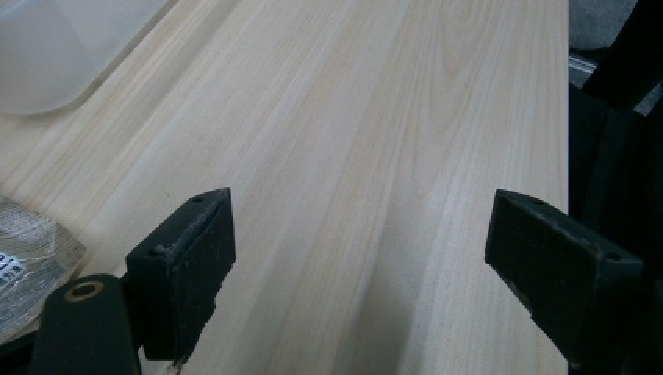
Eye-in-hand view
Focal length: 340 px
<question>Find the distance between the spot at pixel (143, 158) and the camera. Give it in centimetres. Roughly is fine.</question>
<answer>Around 15 centimetres.</answer>
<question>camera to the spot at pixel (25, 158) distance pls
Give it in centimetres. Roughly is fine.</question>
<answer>14 centimetres.</answer>
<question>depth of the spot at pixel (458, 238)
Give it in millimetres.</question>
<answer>148 millimetres or so.</answer>
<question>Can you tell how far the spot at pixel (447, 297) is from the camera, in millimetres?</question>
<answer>136 millimetres, roughly.</answer>
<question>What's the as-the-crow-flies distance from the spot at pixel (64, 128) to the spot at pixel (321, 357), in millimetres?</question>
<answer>Around 144 millimetres, point to point.</answer>
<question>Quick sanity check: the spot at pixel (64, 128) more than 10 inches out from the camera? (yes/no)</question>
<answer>no</answer>
